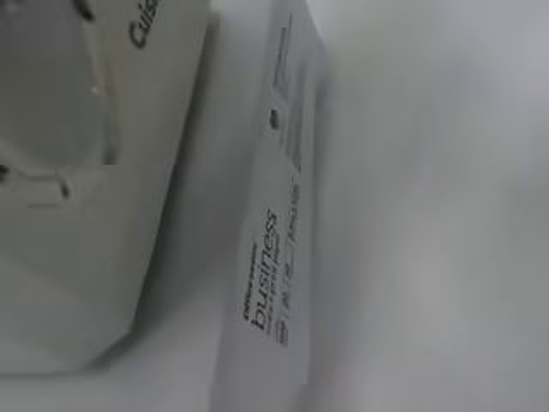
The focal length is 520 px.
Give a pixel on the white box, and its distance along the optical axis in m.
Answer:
(275, 258), 0.175 m

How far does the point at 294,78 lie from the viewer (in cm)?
22.0

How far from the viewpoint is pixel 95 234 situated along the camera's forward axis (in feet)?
0.40

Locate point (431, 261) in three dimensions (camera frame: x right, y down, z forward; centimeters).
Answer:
(5.9, 2.1, 20.1)

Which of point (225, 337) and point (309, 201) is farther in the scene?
point (309, 201)

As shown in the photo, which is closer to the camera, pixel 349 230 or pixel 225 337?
pixel 225 337

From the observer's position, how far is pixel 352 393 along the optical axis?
18.4 cm

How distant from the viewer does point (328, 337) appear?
0.20m

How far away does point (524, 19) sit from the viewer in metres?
0.25

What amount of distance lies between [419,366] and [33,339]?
0.12 m

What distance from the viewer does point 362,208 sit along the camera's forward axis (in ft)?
0.74

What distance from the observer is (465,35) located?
0.26m

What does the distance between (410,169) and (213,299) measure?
0.396 ft

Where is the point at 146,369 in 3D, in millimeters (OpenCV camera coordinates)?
(-34, 43, 138)

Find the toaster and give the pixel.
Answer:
(76, 187)

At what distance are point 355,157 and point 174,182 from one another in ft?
0.34

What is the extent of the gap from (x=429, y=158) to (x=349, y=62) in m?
0.08

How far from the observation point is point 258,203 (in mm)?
167
